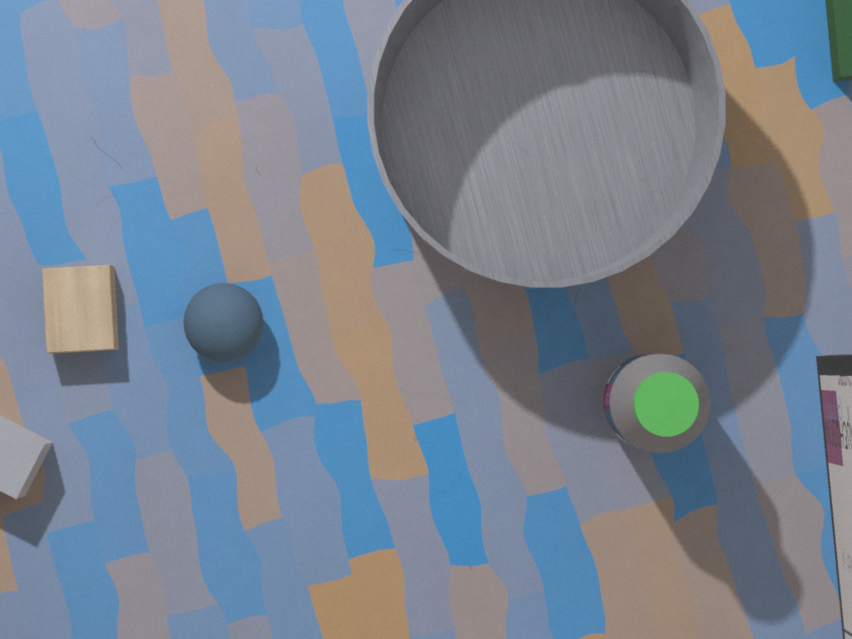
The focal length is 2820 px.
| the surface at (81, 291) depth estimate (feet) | 4.6 |
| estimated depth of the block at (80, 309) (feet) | 4.6 |
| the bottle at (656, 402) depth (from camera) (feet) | 4.3 |
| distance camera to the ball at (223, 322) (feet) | 4.6 |
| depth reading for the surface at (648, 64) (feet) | 4.7 |
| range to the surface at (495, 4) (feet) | 4.7 |
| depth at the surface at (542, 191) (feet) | 4.7 |
